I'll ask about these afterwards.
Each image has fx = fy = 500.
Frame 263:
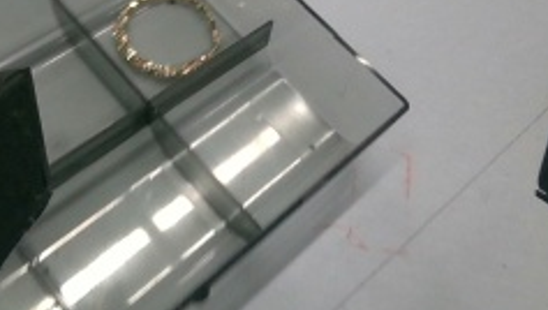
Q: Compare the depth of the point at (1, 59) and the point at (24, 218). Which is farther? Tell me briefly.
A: Probably the point at (1, 59).
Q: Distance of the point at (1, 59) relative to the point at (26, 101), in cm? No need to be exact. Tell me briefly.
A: Looks like 13 cm.
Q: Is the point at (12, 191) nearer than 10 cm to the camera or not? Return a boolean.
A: True
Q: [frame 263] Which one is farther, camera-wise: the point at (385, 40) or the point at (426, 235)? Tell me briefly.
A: It's the point at (385, 40).
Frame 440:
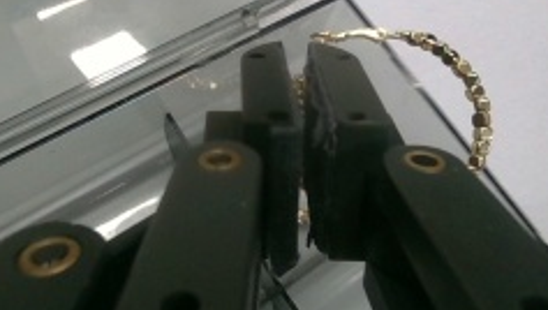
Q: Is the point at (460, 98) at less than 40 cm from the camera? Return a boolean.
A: True
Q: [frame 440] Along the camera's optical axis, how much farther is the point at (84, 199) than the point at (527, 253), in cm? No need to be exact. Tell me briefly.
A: Estimated 9 cm.
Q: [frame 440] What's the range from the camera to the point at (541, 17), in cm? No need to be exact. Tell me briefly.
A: The point at (541, 17) sits about 22 cm away.
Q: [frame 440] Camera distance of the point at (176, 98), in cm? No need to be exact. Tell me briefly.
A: 14 cm, roughly.
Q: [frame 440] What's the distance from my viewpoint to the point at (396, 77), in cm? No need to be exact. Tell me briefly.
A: Its depth is about 15 cm.
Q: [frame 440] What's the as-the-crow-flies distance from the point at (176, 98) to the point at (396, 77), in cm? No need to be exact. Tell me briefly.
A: Close to 6 cm.
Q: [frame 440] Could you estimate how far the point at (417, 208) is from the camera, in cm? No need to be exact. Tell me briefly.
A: Roughly 7 cm.
